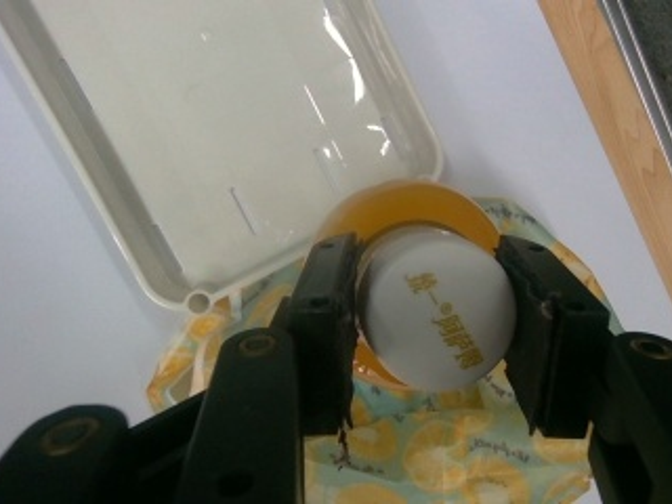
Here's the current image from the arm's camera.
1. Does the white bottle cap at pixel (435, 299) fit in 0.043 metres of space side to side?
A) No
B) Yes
B
